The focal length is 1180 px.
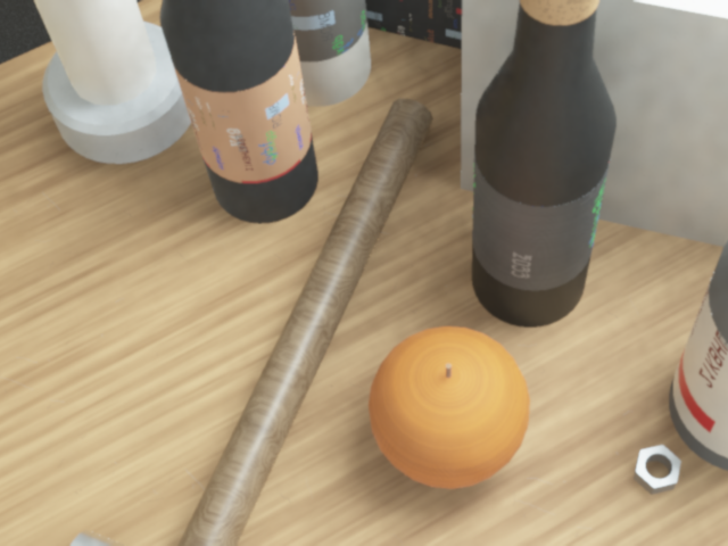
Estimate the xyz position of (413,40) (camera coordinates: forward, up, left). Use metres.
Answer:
(0.710, 0.140, -0.030)

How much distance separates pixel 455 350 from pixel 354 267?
0.10 m

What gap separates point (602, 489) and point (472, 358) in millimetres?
99

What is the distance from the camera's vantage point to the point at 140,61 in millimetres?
642

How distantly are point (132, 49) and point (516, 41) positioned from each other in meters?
0.25

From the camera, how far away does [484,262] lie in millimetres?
578

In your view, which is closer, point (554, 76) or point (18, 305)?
point (554, 76)

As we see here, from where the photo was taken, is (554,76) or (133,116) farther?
(133,116)

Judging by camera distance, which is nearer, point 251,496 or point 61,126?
point 251,496

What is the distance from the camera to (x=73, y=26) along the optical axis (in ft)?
1.97

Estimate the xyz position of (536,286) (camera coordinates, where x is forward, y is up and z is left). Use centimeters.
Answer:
(57.1, -0.6, -8.3)

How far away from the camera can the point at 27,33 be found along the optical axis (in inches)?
70.04

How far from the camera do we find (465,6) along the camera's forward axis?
20.76 inches

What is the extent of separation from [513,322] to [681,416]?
0.10 metres

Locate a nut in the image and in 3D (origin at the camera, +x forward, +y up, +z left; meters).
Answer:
[662, 457], at (0.564, -0.088, -0.143)

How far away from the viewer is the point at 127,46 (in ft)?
2.06

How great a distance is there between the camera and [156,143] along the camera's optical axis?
2.193ft

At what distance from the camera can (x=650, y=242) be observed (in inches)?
24.80
